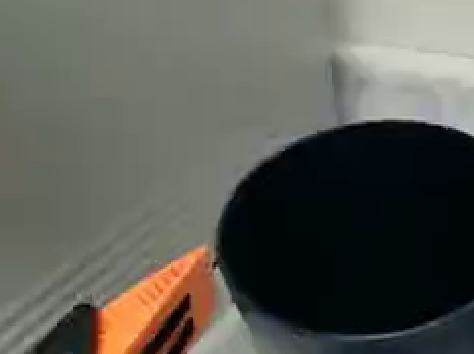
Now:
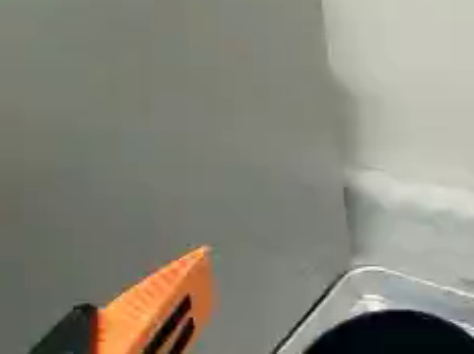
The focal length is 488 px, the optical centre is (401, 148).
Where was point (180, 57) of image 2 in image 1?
out of view
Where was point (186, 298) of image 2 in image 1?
on the gripper
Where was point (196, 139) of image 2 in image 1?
out of view
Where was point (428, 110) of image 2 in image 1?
out of view
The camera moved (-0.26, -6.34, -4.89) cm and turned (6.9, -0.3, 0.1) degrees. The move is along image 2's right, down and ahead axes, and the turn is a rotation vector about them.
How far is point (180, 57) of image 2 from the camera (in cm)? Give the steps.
Match in image 1: out of view, so can't triangulate
Depth by eye ≈ 25.4 cm
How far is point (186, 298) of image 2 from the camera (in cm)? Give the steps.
Match in image 1: it moves with the camera, so can't triangulate
Depth by eye ≈ 16.2 cm
